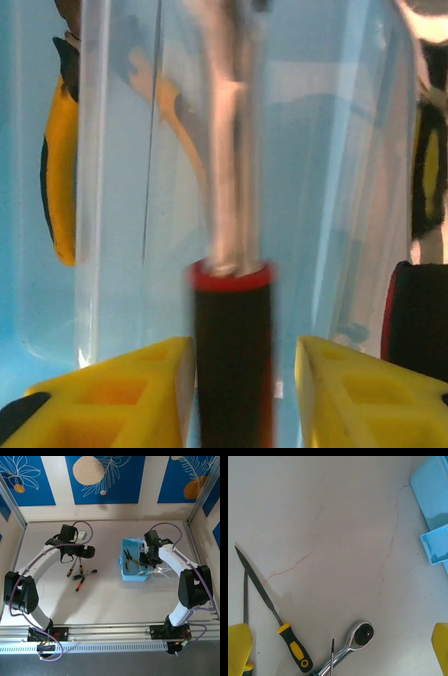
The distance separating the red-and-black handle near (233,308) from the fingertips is 3 cm.
